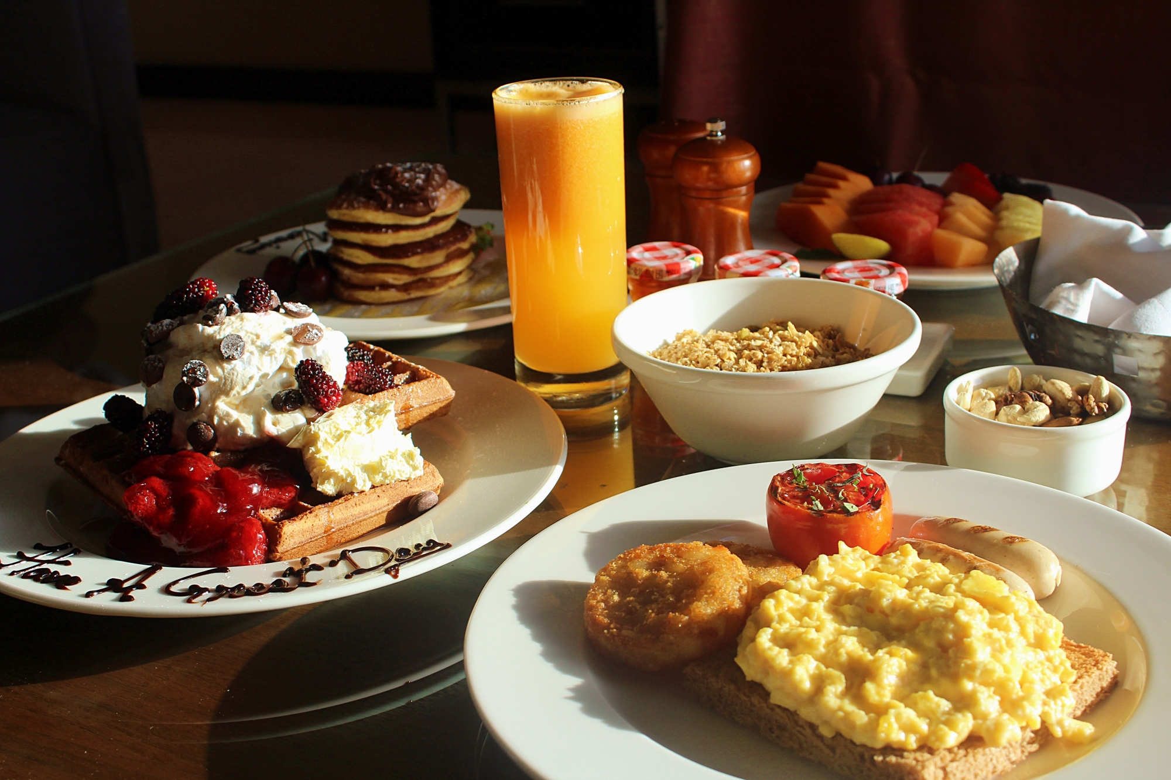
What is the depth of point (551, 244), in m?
0.758
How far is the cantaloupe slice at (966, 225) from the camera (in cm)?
92.5
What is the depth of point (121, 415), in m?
0.702
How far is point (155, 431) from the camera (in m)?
0.680
